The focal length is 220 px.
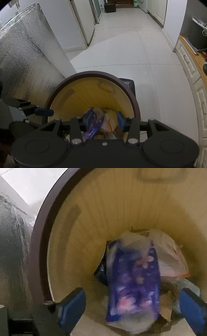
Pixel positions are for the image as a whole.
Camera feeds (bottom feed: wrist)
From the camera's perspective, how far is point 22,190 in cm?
76.3

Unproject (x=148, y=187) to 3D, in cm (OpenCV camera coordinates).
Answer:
(5.7, -8.3, 27.4)

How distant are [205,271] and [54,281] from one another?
0.262m

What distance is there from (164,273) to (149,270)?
1.57 inches

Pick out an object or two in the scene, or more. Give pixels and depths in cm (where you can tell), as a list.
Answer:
- clear plastic bag (167, 253)
- round bin (79, 178): 19.8 cm
- purple flowered wrapper (133, 280)

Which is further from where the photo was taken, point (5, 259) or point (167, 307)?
point (167, 307)

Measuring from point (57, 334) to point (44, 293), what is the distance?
0.098 m

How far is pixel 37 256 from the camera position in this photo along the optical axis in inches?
6.94

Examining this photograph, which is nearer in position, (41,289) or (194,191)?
(41,289)

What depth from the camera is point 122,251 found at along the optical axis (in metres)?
0.326

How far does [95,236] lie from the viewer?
0.303m

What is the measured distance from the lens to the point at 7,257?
295mm

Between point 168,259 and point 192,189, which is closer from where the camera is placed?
point 192,189

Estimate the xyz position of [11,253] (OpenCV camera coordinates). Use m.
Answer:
(-0.136, 0.004, 0.307)

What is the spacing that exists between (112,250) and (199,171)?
170mm

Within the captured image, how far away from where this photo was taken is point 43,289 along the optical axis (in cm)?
17.3

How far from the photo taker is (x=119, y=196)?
27.1 cm

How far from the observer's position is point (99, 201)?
0.827 feet
